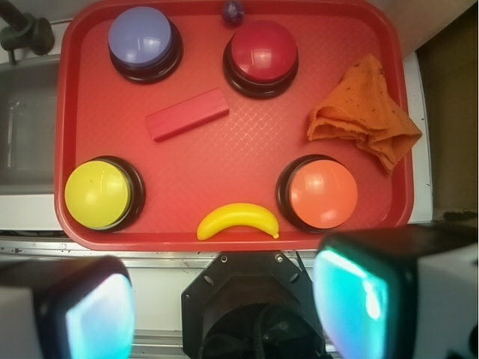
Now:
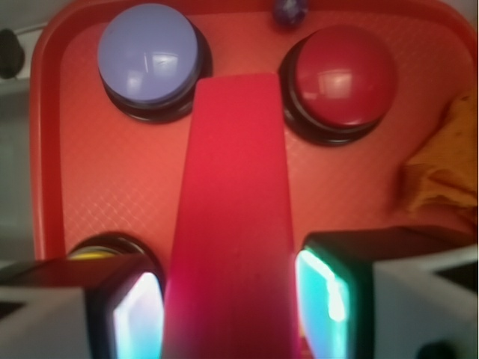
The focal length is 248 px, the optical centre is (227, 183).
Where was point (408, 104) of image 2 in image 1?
[317, 73]
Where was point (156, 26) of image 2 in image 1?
[146, 20]
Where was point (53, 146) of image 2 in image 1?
[73, 99]
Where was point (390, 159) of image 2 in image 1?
[303, 109]
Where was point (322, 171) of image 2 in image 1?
[255, 116]
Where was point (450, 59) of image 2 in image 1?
[353, 41]
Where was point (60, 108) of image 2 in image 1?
[79, 75]
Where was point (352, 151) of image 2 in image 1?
[276, 103]
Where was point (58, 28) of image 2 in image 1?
[81, 21]
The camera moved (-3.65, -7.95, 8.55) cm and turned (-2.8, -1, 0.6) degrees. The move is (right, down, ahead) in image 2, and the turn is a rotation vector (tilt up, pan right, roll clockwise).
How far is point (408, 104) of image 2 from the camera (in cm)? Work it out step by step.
In image 1: (317, 73)
Lens distortion: too large to triangulate
Estimated depth ~ 18.6 cm
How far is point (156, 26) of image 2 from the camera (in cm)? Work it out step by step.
In image 1: (146, 20)
Lens distortion: too large to triangulate
Estimated depth ~ 15.6 cm
